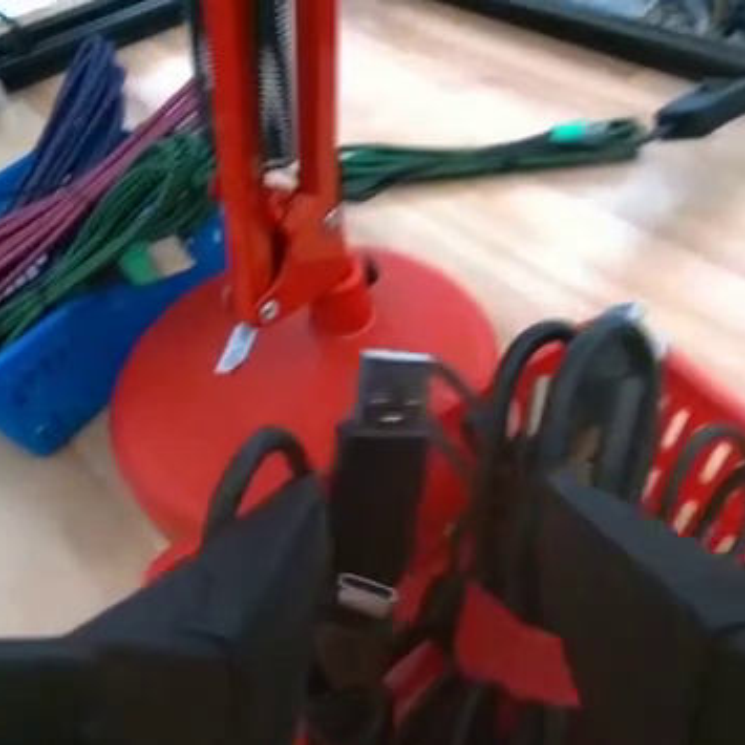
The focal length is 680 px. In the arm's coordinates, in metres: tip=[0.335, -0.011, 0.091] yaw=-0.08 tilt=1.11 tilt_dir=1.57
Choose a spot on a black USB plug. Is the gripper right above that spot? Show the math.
Black USB plug: pixel (376, 483)
Spot straight below the gripper: (452, 599)
Error right in the image ~ -0.011 m
Error up in the image ~ 0.011 m
Image right, in the arm's axes = (cos(yaw), sin(yaw)) = (cos(-0.08), sin(-0.08)) = (0.997, -0.080)
Image up, in the arm's axes = (-sin(yaw), cos(yaw)) = (0.080, 0.997)
Move = error right * image right + error up * image up = -0.011 * (0.997, -0.080) + 0.011 * (0.080, 0.997) = (-0.010, 0.012) m
Target = tip + move = (0.335, -0.011) + (-0.010, 0.012) = (0.325, 0.001) m
Distance to move = sqrt((-0.010)**2 + 0.012**2) = 0.016 m
Lined up (within 0.02 m)? 0.016 < 0.02, so yes
